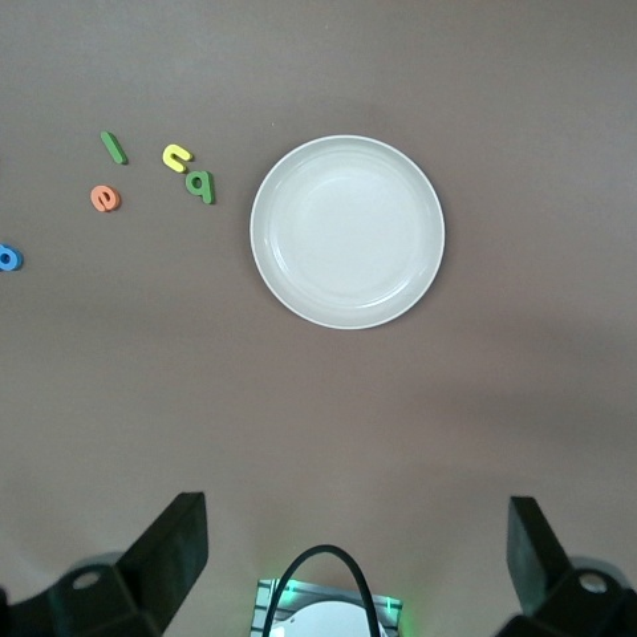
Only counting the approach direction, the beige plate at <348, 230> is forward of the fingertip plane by 39.8 cm.
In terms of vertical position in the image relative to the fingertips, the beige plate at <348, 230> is further up.
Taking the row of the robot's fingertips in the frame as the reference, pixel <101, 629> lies below it.
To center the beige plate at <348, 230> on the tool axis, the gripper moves 3.6 cm to the left and 11.0 cm up.
